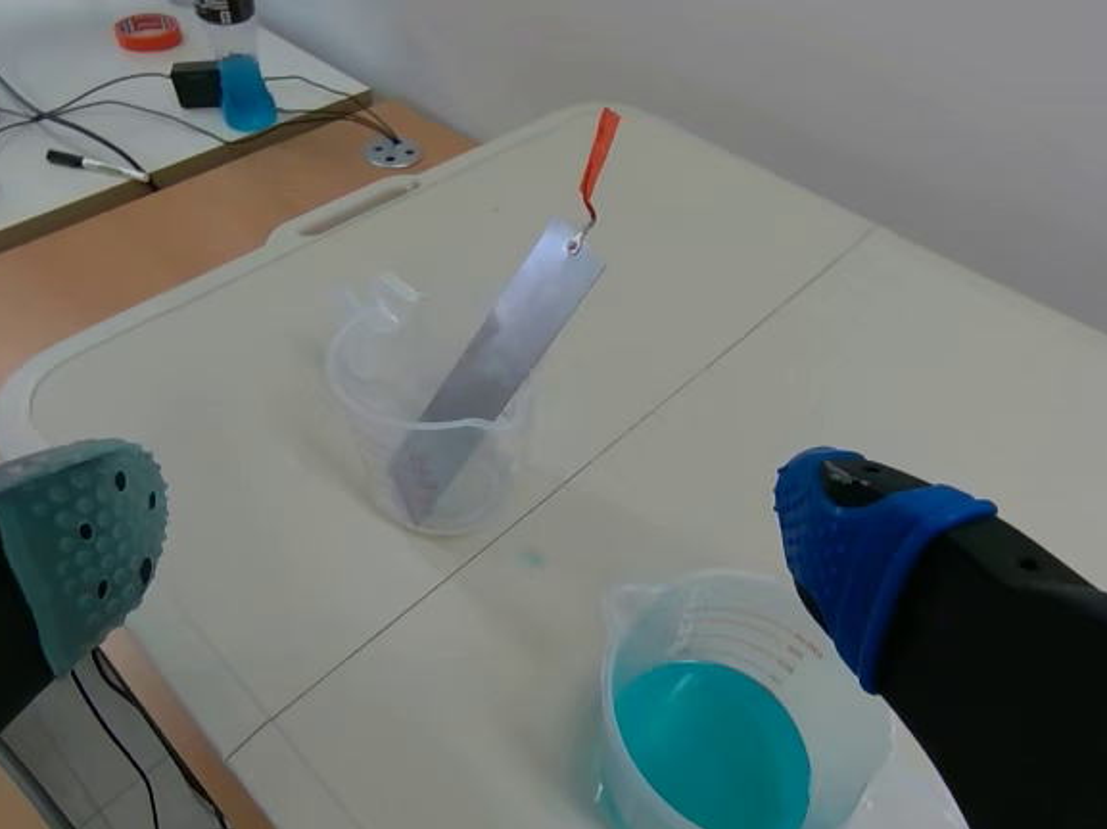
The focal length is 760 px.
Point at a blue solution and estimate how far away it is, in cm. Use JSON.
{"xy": [714, 743], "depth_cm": 29.7}
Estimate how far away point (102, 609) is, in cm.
9.8
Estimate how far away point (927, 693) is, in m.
0.085
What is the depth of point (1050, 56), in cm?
54.5
